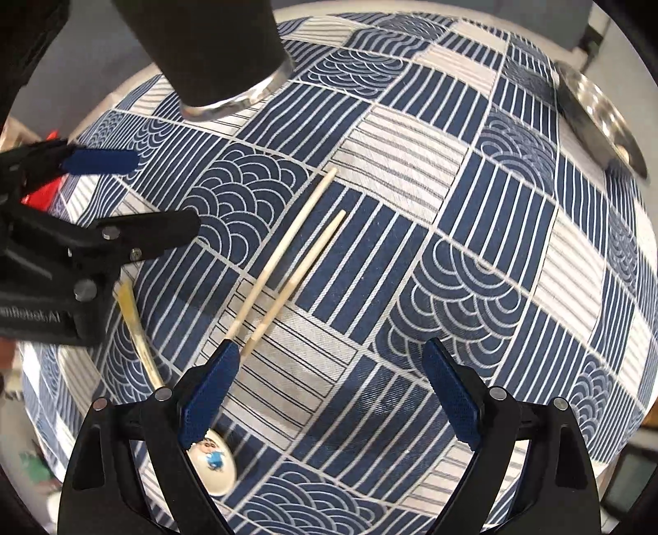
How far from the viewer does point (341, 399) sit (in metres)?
0.11

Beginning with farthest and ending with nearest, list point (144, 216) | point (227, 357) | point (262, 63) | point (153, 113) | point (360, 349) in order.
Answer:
point (153, 113) > point (262, 63) > point (360, 349) > point (227, 357) > point (144, 216)

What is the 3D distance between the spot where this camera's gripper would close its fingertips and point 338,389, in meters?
0.03

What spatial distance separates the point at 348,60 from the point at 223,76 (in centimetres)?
10.8

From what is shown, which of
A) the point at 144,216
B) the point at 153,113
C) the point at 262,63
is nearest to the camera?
the point at 144,216

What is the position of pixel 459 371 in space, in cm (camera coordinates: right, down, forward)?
(5.0, 3.7, 8.1)

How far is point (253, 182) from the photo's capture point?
5.61 inches

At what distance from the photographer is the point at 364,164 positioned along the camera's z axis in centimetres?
13.6

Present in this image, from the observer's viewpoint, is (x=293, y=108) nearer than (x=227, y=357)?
No

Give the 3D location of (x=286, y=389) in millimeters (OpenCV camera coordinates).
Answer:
(-21, 58, 117)

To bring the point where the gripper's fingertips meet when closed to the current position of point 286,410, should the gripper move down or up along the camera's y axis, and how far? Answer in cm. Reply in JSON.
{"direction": "down", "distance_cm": 3.3}

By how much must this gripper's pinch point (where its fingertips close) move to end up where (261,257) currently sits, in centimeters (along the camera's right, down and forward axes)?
(-3.6, -4.5, 0.2)

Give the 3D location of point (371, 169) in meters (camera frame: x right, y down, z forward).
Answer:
(0.025, -0.060, 0.135)

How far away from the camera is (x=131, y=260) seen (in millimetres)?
70

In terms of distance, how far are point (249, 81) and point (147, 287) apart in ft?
0.55

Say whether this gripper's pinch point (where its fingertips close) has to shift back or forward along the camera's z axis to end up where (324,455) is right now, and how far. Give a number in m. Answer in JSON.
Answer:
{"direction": "back", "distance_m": 0.022}

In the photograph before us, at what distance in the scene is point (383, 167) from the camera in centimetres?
13.5

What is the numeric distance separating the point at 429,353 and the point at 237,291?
0.331 ft

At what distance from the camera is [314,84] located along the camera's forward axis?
0.516ft

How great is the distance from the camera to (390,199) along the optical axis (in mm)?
131

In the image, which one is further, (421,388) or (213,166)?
(213,166)

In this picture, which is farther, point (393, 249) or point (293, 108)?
point (293, 108)

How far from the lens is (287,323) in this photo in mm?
123

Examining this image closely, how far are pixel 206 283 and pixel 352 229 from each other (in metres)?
0.09

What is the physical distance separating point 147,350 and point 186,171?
0.413 ft

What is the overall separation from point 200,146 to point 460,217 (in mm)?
185

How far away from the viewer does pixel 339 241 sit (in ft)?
0.42
